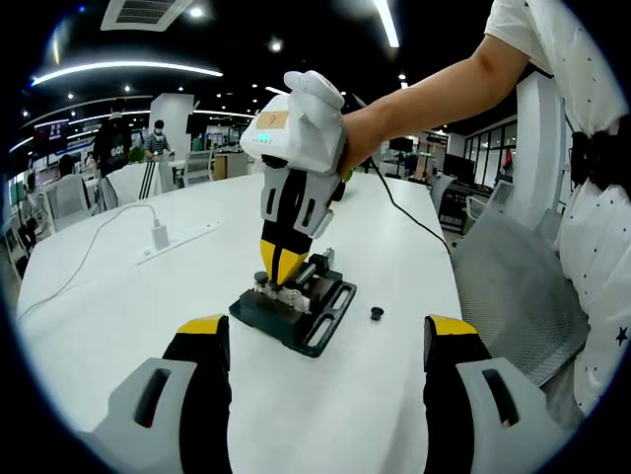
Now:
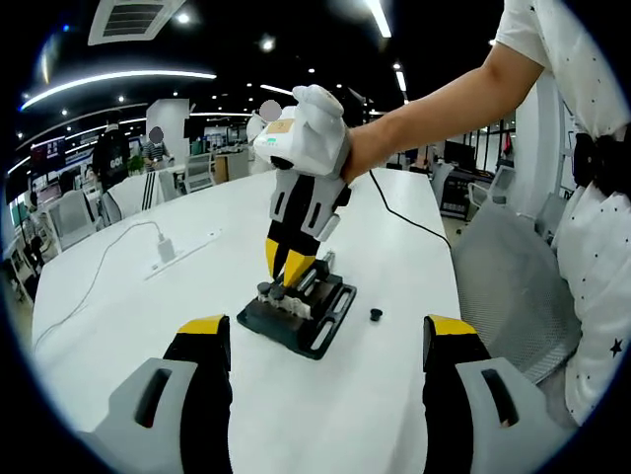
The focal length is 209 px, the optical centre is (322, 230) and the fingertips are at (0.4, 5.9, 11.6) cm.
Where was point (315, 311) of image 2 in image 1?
[314, 307]
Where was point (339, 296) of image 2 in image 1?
[339, 293]
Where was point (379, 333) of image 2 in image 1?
[380, 332]
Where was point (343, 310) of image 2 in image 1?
[343, 307]
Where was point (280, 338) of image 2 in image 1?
[276, 332]
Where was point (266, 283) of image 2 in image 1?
[264, 273]
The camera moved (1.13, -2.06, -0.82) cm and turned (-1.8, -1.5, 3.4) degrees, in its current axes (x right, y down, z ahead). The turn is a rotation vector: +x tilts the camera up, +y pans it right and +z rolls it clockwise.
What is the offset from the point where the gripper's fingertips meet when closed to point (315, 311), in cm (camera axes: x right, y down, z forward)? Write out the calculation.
Match in image 1: (314, 307)
Lens distortion: too large to triangulate
Depth: about 25.9 cm
Right of the camera: about -0.9 cm
Down from the camera: about 10.6 cm
From the fingertips = (right, down, depth) - fingertips = (-0.9, 10.6, 25.9) - (0.4, 5.9, 11.6) = (-1.3, 4.7, 14.3) cm
Between the fingers? no
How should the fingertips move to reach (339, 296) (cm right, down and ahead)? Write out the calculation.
Match in image 1: (339, 293)
Lens distortion: too large to triangulate
Depth: about 32.1 cm
Right of the camera: about 2.7 cm
Down from the camera: about 10.6 cm
From the fingertips = (right, down, depth) - fingertips = (2.7, 10.6, 32.1) - (0.4, 5.9, 11.6) = (2.3, 4.7, 20.5) cm
Between the fingers? no
